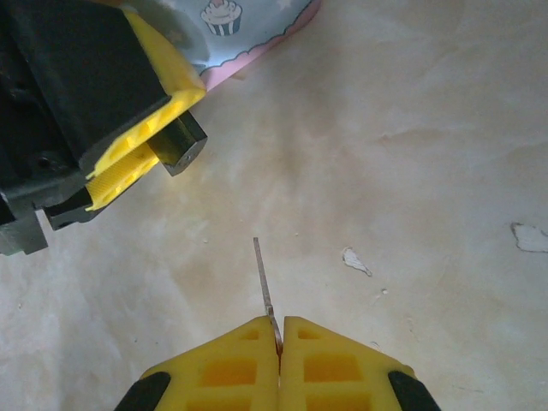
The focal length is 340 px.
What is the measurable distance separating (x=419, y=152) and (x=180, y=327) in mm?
128

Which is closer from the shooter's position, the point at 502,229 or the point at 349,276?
the point at 502,229

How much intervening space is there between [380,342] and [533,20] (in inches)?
4.36

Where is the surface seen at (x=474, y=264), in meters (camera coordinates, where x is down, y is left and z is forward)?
(0.017, -0.058, 0.098)

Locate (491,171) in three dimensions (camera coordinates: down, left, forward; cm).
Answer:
(-1.0, -6.5, 10.0)

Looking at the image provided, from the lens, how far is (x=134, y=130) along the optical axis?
11.4 cm

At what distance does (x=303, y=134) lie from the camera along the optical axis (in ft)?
0.462

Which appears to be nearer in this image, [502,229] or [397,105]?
[502,229]

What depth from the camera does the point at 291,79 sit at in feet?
0.493

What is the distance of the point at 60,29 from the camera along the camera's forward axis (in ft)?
0.340

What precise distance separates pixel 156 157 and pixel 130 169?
0.013 m

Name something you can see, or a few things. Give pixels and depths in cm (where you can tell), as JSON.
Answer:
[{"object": "padlock", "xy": [184, 148], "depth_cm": 14.1}, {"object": "tin", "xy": [249, 33]}, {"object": "key", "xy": [264, 278], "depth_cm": 13.4}]

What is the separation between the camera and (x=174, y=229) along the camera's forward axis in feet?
0.568

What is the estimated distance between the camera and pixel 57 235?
9.54 inches

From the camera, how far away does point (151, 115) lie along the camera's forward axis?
0.116 metres

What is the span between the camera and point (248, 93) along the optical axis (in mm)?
163

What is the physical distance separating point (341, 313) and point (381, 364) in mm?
50

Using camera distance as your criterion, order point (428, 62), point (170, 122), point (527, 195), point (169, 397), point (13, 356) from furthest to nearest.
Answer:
point (13, 356)
point (170, 122)
point (428, 62)
point (527, 195)
point (169, 397)
